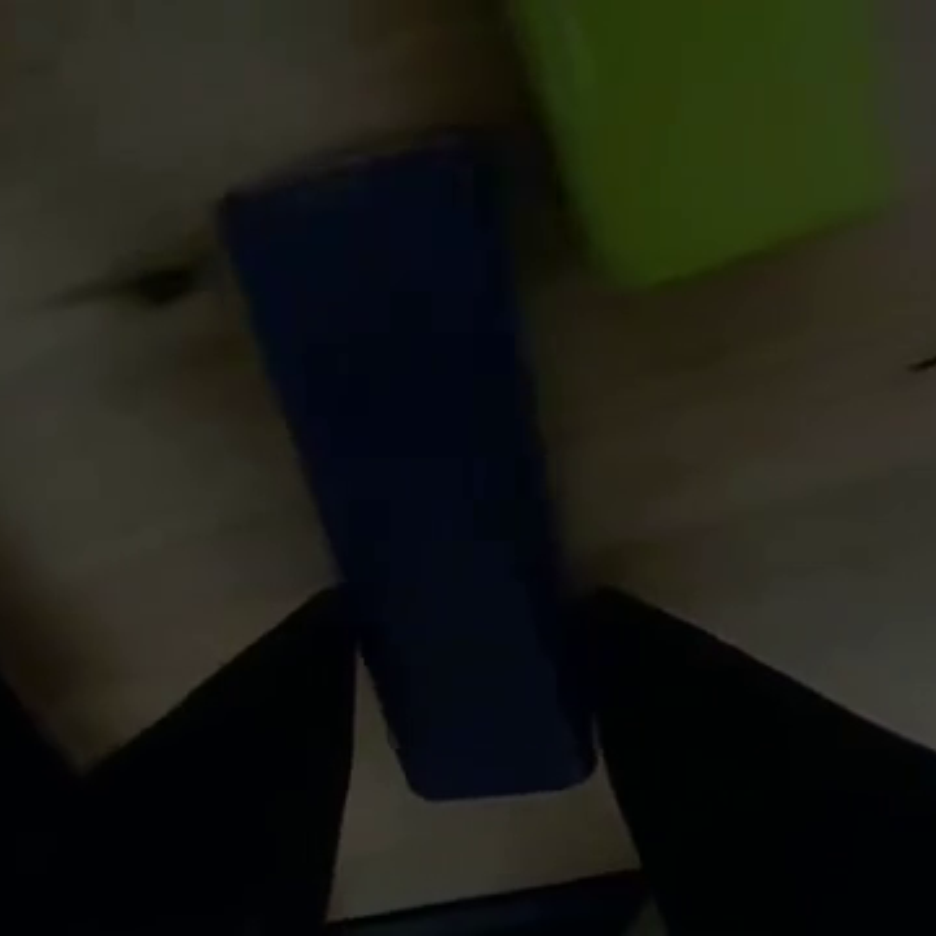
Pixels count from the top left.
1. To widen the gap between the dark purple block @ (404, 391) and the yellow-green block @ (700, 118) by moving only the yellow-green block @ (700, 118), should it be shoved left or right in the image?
Right
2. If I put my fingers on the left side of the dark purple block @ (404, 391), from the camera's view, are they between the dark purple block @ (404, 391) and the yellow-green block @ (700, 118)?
No
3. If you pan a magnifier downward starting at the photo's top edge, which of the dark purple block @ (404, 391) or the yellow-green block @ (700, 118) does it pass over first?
The yellow-green block
